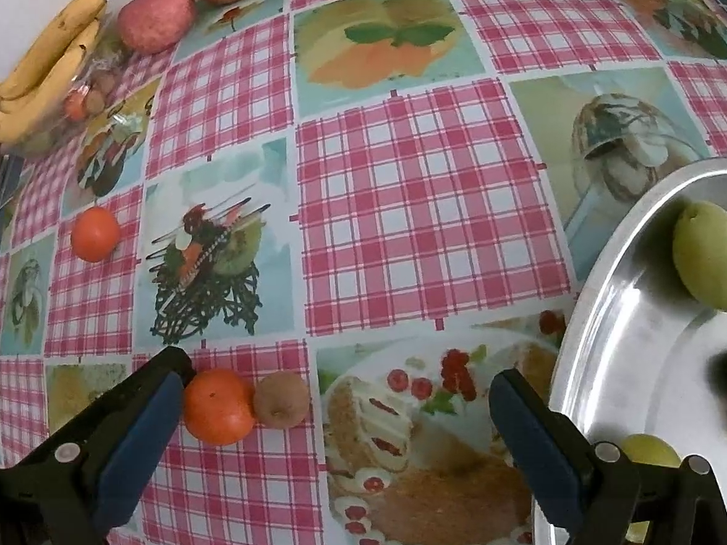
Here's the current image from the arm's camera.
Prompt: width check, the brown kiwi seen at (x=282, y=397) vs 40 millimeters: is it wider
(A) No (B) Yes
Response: (A)

